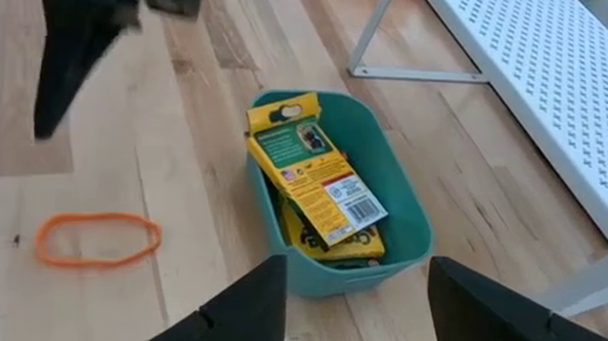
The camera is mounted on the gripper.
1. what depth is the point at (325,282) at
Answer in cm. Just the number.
27.9
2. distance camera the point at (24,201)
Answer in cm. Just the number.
29.1
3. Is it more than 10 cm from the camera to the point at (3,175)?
Yes.
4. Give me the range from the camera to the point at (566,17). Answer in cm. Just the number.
43.6
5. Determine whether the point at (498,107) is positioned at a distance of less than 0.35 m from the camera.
No.
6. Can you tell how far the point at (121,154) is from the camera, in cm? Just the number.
33.7
